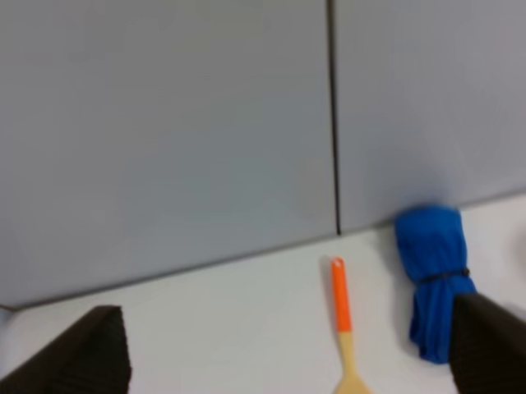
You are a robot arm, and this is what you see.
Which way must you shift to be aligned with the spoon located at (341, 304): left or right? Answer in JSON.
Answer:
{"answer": "right"}
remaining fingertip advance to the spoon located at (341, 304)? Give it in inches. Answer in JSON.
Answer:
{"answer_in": 12.8}
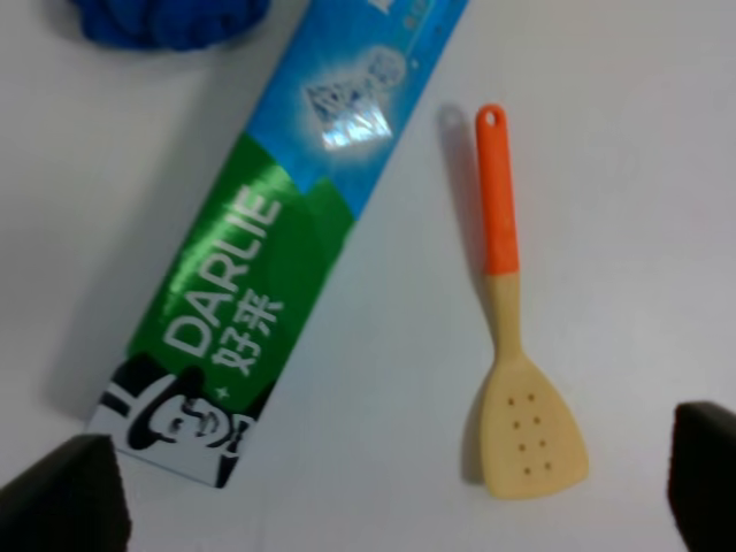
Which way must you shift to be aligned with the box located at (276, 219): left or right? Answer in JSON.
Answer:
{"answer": "left"}
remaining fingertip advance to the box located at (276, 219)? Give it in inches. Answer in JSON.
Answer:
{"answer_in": 5.5}
